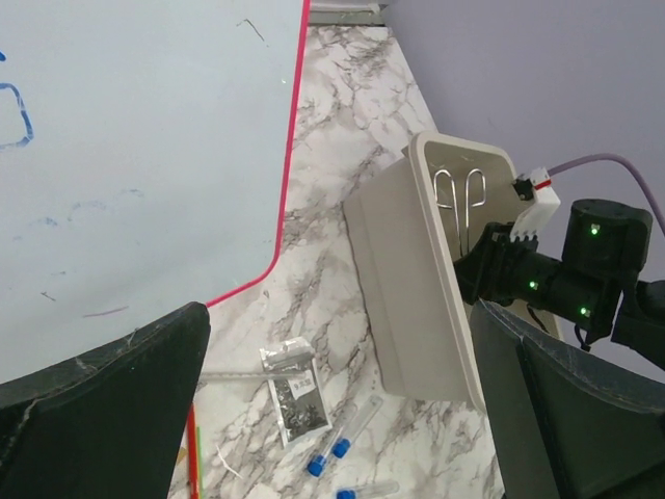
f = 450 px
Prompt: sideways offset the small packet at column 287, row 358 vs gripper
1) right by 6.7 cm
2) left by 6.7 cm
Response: 2) left by 6.7 cm

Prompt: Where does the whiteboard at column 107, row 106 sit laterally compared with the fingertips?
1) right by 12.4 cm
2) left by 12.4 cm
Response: 2) left by 12.4 cm

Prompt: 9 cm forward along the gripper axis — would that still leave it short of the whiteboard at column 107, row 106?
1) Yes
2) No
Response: 1) Yes

